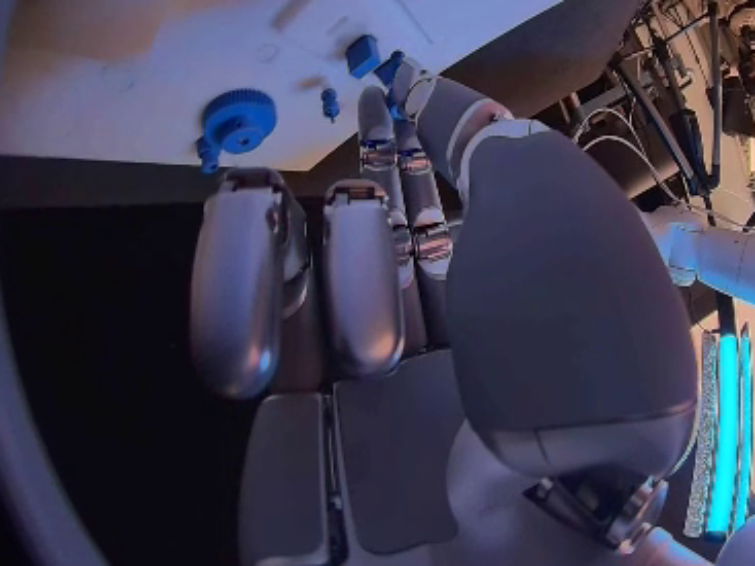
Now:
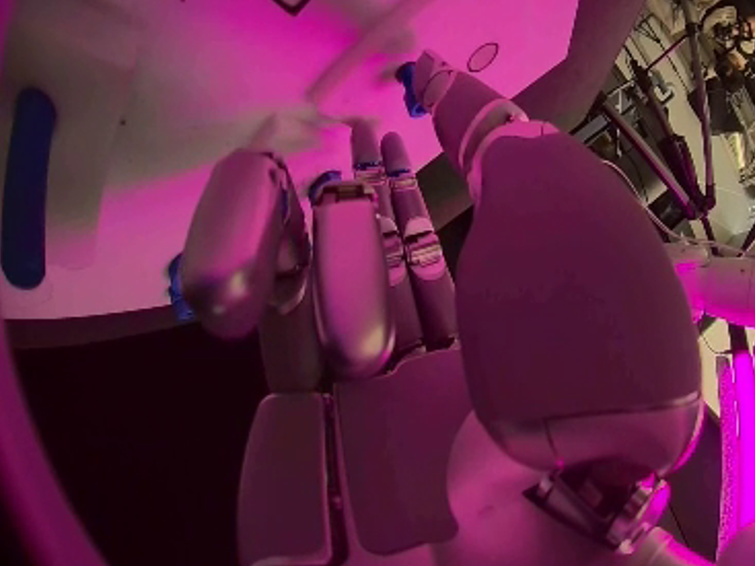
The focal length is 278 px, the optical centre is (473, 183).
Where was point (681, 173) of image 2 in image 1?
[688, 147]
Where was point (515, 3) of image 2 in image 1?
out of view
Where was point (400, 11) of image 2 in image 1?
out of view
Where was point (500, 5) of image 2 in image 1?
out of view
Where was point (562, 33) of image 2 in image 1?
out of view
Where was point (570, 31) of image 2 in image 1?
out of view
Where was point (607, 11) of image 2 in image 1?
out of view
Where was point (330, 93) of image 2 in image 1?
out of view
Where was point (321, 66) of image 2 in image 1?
out of view
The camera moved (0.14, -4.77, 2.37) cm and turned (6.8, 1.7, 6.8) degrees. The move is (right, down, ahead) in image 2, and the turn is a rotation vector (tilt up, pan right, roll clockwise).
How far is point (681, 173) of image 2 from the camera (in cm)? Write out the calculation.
Same point in image 1: (688, 147)
Lens distortion: too large to triangulate
Estimated depth: about 63.9 cm
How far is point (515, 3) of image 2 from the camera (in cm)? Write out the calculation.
Same point in image 1: out of view, so can't triangulate
Estimated depth: about 13.6 cm
